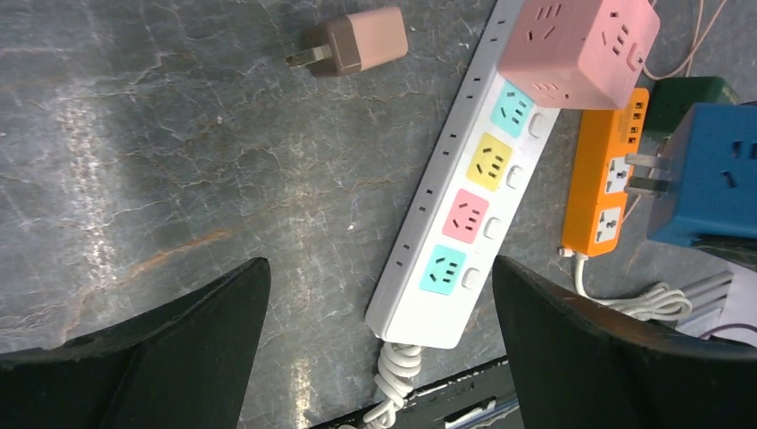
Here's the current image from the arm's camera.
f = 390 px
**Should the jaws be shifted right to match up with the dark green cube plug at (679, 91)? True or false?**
True

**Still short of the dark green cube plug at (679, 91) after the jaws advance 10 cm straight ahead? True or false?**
True

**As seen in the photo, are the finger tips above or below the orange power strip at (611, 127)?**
The finger tips appear below the orange power strip at (611, 127) in the photo.

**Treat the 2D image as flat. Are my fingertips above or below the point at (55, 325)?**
In the 2D image, the fingertips are above the point at (55, 325).

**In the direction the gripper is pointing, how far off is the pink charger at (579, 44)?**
Close to 12.0 cm.

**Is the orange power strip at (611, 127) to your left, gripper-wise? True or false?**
False

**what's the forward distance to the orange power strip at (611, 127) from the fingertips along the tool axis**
Approximately 19.1 cm.

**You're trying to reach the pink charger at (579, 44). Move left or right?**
I'm going with right.

